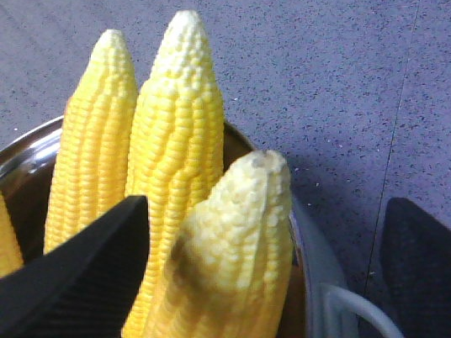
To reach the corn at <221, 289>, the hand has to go left.
